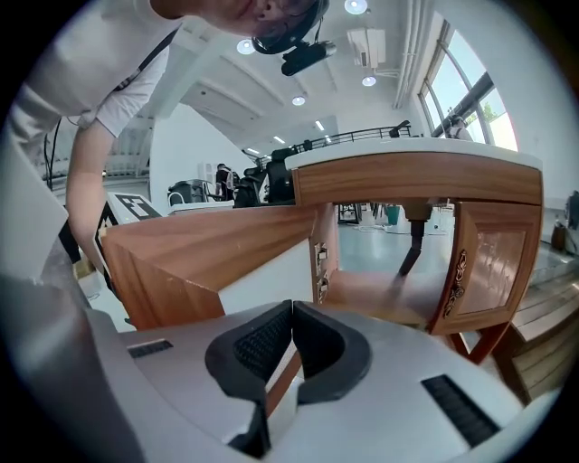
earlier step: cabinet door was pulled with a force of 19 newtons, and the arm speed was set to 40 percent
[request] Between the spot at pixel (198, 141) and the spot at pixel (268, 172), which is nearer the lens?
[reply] That would be the spot at pixel (268, 172).
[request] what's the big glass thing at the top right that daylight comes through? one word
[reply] window
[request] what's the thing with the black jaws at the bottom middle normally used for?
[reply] gripping and picking things up
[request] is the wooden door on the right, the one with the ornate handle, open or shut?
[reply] it looks shut.
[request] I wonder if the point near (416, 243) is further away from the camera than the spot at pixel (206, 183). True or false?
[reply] False.
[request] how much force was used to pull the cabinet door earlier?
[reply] the door was pulled with a force of 19 newtons.
